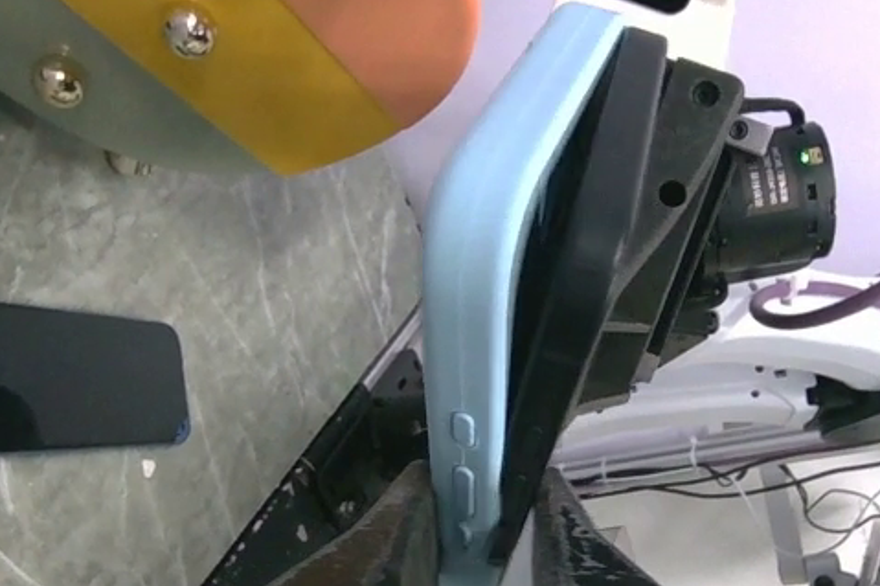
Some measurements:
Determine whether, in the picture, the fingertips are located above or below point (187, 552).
Above.
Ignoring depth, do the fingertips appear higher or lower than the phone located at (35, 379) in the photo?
Lower.
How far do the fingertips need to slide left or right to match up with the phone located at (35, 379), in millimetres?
229 mm to the left.
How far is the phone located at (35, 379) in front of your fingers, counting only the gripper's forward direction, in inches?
6.2 in.
